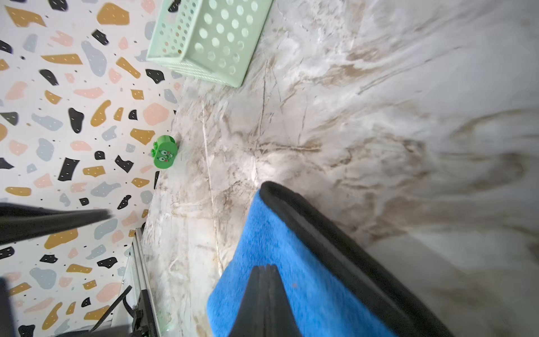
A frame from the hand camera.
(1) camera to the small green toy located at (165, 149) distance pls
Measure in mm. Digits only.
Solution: 394
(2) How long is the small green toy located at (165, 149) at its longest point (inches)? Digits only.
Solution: 2.7
